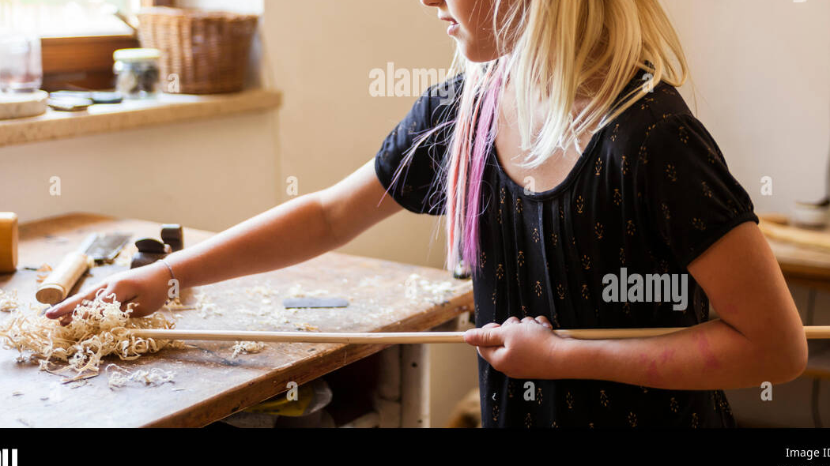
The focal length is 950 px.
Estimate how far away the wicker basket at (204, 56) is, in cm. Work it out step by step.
Edges: (138, 33), (256, 33)
True size ≈ 24.6 cm
Size in the image = 256 − 138 = 118 px
Depth = focal length × true size / size in the image = 950 × 24.6 / 118 = 198.1 cm
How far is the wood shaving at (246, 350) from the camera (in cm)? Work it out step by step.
Edges: (231, 350), (265, 345)
True size ≈ 4.0 cm
Size in the image = √((265 − 231)² + (350 − 345)²) = 34 px
Depth = focal length × true size / size in the image = 950 × 4.0 / 34 = 111.8 cm
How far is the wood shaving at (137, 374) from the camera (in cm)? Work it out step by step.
Edges: (108, 376), (174, 376)
True size ≈ 7.0 cm
Size in the image = 174 − 108 = 66 px
Depth = focal length × true size / size in the image = 950 × 7.0 / 66 = 100.8 cm
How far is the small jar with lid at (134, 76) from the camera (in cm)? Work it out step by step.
Edges: (136, 47), (136, 98)
True size ≈ 10.2 cm
Size in the image = 98 − 47 = 51 px
Depth = focal length × true size / size in the image = 950 × 10.2 / 51 = 190.0 cm
